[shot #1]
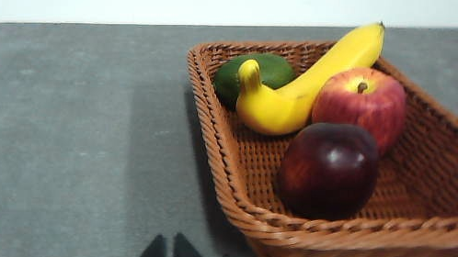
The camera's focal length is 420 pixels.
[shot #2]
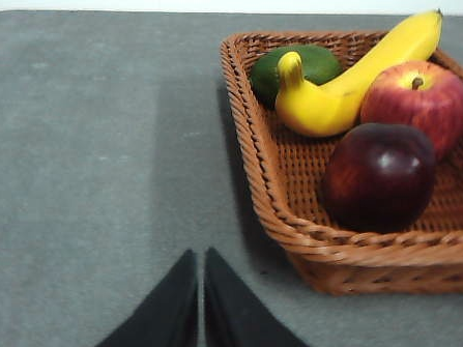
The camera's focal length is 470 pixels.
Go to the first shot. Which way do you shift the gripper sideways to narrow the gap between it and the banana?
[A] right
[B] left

A

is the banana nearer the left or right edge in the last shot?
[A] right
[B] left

A

